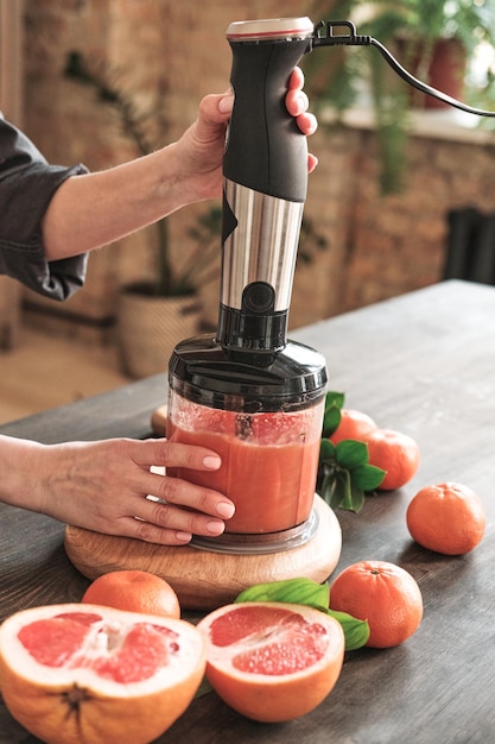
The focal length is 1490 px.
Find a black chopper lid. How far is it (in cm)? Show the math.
Position in the image: (247, 377)
Opposite edges: (169, 371), (325, 383)
Size in pixels = sqrt((325 - 169)^2 + (383 - 371)^2) = 156 px
Physical size: about 11.9 cm
Distance from the camera = focal length * physical size / size in pixels = 1490 * 11.9 / 156 = 113.7 cm
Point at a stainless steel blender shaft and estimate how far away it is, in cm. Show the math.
Position in the image: (260, 245)
Opposite edges: (240, 308), (262, 194)
Size in pixels = sqrt((262 - 240)^2 + (308 - 194)^2) = 116 px
Physical size: about 8.8 cm
Distance from the camera = focal length * physical size / size in pixels = 1490 * 8.8 / 116 = 113.0 cm
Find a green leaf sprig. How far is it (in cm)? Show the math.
Position in the image: (311, 600)
Opposite edges: (255, 584), (368, 631)
Size in pixels = sqrt((368 - 255)^2 + (631 - 584)^2) = 122 px
Physical size: about 8.6 cm
Distance from the camera = focal length * physical size / size in pixels = 1490 * 8.6 / 122 = 105.0 cm
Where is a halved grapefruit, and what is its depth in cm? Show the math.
Position in the image: (272, 657)
Opposite edges: (207, 649), (341, 666)
Size in pixels = sqrt((341 - 207)^2 + (666 - 649)^2) = 135 px
Physical size: about 9.0 cm
Distance from the camera = focal length * physical size / size in pixels = 1490 * 9.0 / 135 = 99.3 cm
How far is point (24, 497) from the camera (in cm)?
119.5
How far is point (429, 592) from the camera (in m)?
1.161
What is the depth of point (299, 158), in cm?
112.3
